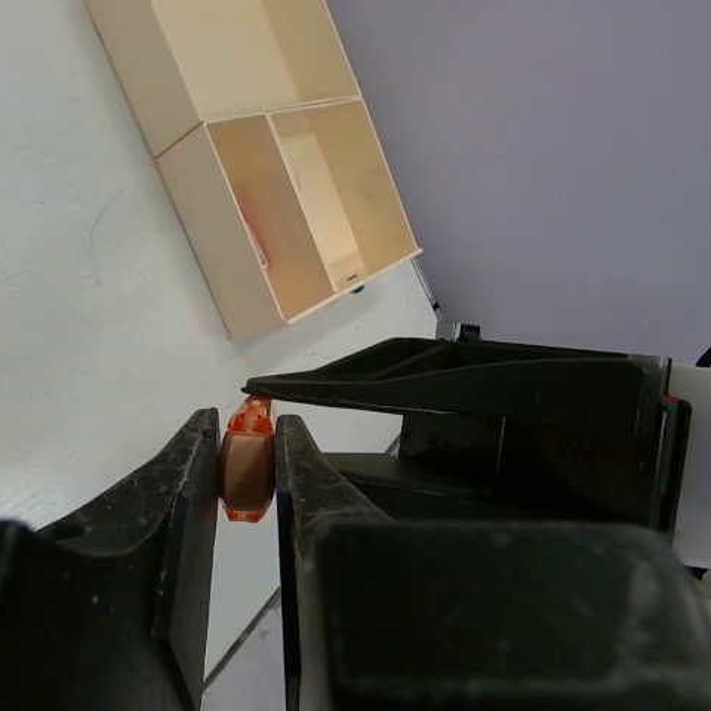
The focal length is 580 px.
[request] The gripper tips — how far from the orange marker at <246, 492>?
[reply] 2.0 centimetres
